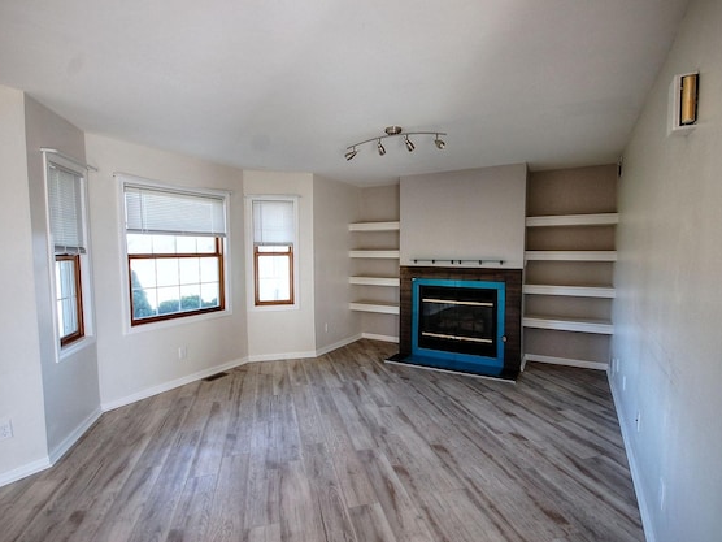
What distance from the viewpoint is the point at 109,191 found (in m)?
3.52

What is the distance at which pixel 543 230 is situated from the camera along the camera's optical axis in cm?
482

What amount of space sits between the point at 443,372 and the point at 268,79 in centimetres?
371

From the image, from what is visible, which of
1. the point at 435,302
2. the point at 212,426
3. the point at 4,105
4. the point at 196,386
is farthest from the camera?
the point at 435,302

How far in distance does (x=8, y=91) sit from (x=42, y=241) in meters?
1.00

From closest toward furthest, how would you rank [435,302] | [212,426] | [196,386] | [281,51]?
[281,51] < [212,426] < [196,386] < [435,302]

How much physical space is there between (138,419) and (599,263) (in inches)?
213

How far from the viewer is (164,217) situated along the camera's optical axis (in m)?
3.96

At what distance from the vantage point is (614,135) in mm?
3311

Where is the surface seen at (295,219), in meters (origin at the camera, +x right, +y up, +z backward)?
(-0.90, 0.71, -4.99)

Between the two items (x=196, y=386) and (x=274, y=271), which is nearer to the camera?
(x=196, y=386)

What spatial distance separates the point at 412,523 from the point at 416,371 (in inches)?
102

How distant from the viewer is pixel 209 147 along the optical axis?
3.75 m

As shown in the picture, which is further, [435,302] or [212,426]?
[435,302]

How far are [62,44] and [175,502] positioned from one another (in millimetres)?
2661

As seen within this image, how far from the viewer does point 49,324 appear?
2.74 meters

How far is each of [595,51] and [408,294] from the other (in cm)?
358

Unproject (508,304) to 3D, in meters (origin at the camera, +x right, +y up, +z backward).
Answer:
(1.82, -0.42, -4.41)

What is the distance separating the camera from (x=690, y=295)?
142 centimetres

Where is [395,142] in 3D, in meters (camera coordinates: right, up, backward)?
(0.34, 1.26, -3.54)

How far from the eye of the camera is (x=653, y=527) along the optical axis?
180 cm

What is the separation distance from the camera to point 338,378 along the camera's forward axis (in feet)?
14.2
